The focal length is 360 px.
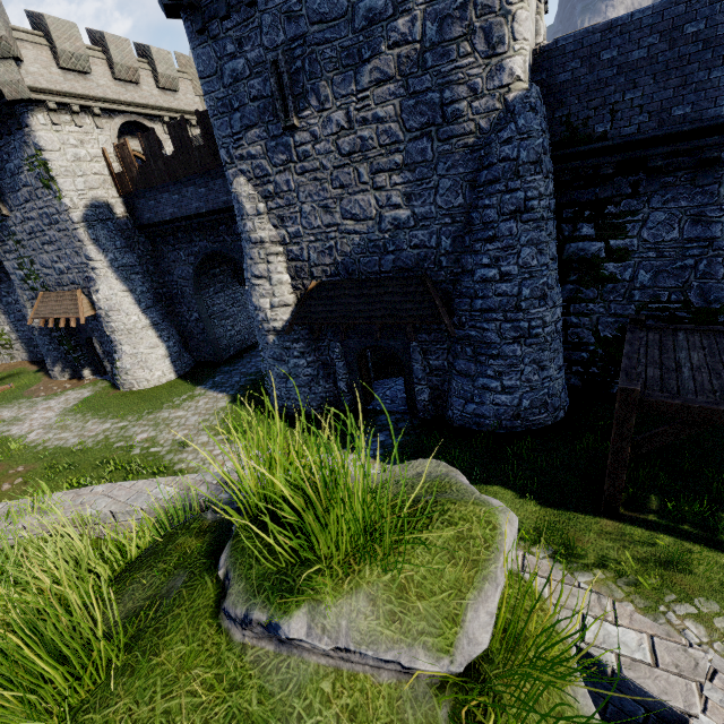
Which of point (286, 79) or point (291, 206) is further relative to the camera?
point (291, 206)

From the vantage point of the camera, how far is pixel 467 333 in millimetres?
11070

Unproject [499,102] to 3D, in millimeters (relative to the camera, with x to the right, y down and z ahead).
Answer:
(3328, -6287, 8766)

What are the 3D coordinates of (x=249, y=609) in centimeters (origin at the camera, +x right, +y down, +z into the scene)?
(-61, 135, 197)

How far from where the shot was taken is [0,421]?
65.0 feet

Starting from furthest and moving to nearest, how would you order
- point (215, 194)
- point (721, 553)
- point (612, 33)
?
point (215, 194) → point (612, 33) → point (721, 553)

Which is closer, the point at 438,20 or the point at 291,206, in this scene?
the point at 438,20

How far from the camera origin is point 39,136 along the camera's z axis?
16.3m

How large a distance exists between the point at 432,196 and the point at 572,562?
31.5 ft

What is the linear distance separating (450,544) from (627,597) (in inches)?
282

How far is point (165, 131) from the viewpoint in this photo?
69.7ft

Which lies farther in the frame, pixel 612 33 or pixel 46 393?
pixel 46 393

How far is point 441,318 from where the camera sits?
10.8 metres

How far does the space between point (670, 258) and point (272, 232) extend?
39.9 feet

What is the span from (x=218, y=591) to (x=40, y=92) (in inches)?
907

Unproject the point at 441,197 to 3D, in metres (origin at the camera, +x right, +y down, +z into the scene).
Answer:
(2.25, -4.65, 10.22)

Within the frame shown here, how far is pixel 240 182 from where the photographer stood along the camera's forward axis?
12.7 metres

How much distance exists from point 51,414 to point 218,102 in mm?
18225

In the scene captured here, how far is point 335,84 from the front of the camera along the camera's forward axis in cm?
1012

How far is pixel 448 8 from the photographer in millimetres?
8422

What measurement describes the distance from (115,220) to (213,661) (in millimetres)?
22956

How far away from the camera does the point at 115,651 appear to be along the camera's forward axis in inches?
81.5

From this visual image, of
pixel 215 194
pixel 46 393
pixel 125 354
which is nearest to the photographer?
pixel 215 194
